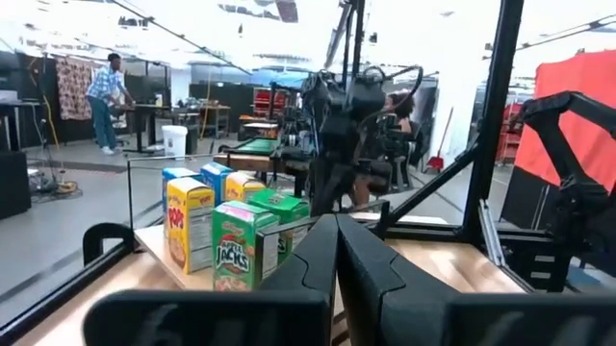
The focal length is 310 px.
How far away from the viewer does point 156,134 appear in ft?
16.96

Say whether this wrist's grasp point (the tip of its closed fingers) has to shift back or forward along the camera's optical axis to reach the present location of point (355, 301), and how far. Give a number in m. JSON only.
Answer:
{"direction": "back", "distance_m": 0.031}

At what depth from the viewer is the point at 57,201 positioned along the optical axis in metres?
3.08

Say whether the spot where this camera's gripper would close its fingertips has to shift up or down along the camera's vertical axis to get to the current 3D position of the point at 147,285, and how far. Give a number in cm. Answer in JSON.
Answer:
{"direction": "down", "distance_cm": 15.6}

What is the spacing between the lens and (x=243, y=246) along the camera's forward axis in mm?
351

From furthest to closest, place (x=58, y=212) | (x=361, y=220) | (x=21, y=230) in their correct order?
(x=58, y=212), (x=21, y=230), (x=361, y=220)

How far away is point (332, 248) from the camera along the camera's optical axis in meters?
0.08

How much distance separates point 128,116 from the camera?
501.2 cm

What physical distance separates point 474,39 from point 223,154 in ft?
15.23

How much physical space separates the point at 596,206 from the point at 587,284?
245.3 cm

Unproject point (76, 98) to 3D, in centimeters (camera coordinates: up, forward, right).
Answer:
(115.5, 463.0, -350.7)

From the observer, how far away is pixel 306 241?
0.268 feet

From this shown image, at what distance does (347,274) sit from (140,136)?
5.63 meters

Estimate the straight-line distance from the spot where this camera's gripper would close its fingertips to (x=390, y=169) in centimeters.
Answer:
39.4

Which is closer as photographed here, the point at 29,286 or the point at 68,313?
the point at 68,313

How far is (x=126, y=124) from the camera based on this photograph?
5042 mm

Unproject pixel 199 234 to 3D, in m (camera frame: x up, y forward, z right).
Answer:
(-0.086, 0.445, -0.158)

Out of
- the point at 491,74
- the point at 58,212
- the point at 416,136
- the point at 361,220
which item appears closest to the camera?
the point at 491,74

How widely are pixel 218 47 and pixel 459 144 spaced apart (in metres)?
4.19

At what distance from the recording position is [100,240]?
0.59 m

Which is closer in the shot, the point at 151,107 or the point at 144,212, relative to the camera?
the point at 144,212

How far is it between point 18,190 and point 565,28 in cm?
664.5

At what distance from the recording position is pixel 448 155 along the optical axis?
5.11 metres

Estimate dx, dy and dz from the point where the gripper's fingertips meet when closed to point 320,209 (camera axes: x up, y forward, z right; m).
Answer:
(-0.031, 0.353, 0.005)

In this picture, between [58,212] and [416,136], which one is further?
[58,212]

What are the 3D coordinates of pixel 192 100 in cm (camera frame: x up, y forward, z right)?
(120.0, 497.6, -187.3)

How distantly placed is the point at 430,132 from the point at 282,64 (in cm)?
268.4
